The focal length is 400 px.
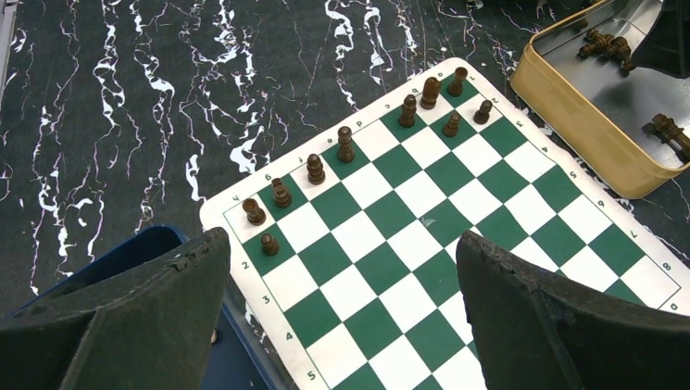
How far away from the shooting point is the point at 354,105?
0.43 meters

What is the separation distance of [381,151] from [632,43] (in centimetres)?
32.8

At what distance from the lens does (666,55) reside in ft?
1.20

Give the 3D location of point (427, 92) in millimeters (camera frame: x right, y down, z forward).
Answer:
(84, -105, 405)

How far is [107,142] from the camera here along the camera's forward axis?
1.371 ft

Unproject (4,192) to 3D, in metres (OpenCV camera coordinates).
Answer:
(-0.339, -0.003, 0.396)

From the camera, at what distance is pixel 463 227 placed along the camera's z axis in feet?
1.21

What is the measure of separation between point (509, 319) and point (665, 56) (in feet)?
1.33

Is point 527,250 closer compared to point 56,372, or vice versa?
point 56,372

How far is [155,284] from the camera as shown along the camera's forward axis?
92 mm

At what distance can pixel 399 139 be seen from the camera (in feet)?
1.35

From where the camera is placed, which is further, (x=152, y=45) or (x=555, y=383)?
(x=152, y=45)

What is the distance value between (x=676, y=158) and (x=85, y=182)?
591mm

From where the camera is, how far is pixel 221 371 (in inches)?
12.79

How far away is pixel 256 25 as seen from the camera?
48.2 cm

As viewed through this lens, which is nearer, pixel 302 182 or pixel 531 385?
pixel 531 385

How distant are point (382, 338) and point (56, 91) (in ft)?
1.45

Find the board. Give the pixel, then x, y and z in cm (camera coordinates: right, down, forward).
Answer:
[414,245], at (6.3, 4.5, 36.5)
